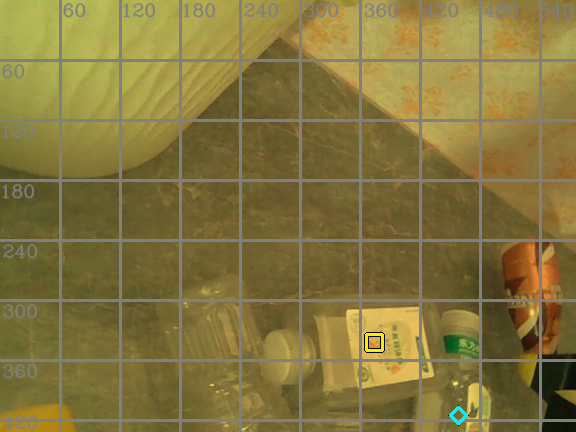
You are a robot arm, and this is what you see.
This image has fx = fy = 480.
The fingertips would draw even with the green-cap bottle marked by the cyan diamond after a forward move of 23.2 cm.
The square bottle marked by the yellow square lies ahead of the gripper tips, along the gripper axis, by 23.7 cm.
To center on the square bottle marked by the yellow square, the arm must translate right.
